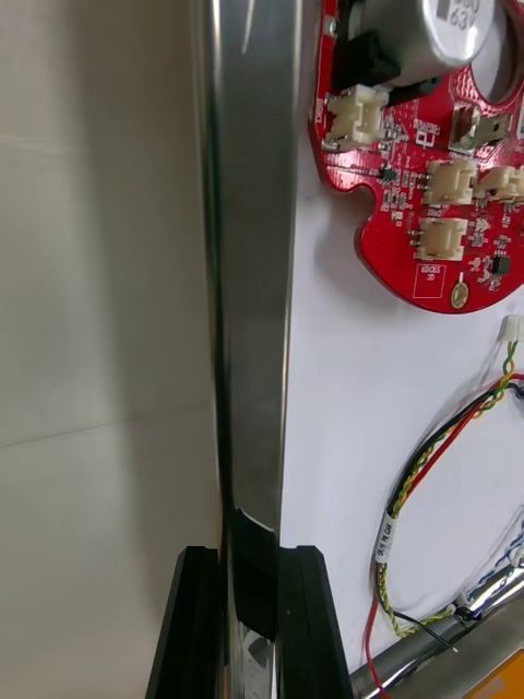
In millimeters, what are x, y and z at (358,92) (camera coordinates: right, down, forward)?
(24, -59, 99)

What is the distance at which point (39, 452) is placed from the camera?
119mm

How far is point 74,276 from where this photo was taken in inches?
4.02

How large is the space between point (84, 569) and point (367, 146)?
0.16 metres

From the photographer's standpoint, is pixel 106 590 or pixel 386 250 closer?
pixel 386 250

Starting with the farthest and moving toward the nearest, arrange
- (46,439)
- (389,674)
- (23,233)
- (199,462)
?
(389,674) → (199,462) → (46,439) → (23,233)

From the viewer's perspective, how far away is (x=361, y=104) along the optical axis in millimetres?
100

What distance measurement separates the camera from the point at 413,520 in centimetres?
21.6

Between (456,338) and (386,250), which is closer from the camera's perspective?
(386,250)

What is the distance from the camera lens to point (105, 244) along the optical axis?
0.333 feet

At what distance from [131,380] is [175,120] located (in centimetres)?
6.6

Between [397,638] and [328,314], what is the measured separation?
254 mm

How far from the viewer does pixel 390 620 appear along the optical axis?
259 millimetres

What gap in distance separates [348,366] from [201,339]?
5.7 centimetres

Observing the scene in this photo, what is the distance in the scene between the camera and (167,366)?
12.2 centimetres

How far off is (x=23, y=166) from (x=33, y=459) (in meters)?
0.08

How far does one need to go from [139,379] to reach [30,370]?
28 millimetres

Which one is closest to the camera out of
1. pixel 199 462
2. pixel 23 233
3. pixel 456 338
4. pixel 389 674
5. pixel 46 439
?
pixel 23 233

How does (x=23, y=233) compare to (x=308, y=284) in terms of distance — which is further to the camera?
(x=308, y=284)

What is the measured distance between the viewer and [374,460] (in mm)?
182

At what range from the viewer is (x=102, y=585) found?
15.0 cm

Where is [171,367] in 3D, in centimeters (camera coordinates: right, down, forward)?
(-2.3, 0.5, 12.2)

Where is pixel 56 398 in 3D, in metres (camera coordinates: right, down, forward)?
(-0.052, 0.013, 0.113)
